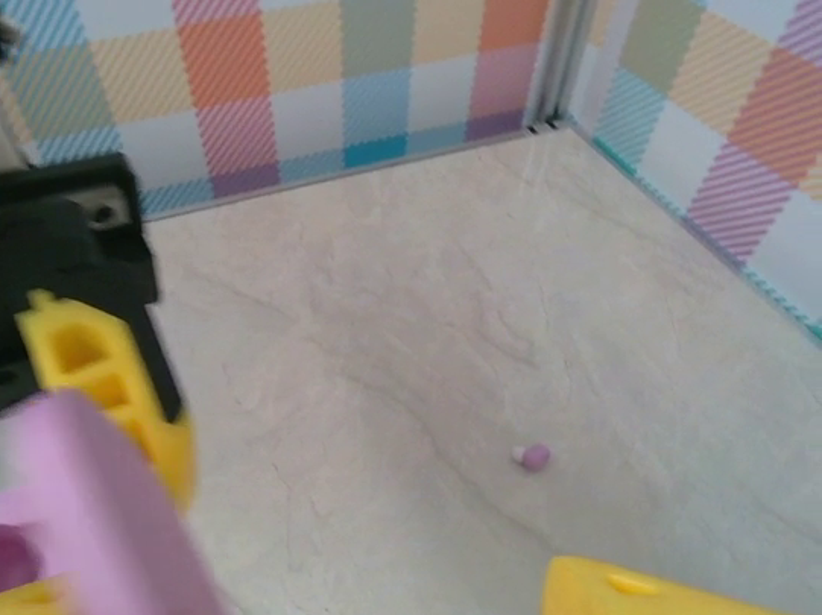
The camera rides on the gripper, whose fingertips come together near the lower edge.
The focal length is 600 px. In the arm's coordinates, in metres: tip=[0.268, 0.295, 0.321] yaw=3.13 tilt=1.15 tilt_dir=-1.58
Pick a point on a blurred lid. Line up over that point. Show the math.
Blurred lid: pixel (110, 547)
Where the gripper would land: below the image
Offset right in the image ≈ -0.028 m
Offset up in the image ≈ -0.003 m
Image right, in the arm's axes = (cos(yaw), sin(yaw)) = (cos(3.13), sin(3.13)) = (-1.000, 0.012)
Image up, in the arm's axes = (-sin(yaw), cos(yaw)) = (-0.012, -1.000)
Move = offset right · image right + offset up · image up = -0.028 · (-1.000, 0.012) + (-0.003) · (-0.012, -1.000) = (0.028, 0.003) m
Target = tip + move = (0.268, 0.295) + (0.028, 0.003) = (0.296, 0.298) m
Distance to move = √(0.028² + 0.003²) = 0.028 m
Lined up before the move (within 0.02 m)? 0.028 ≥ 0.02, so no
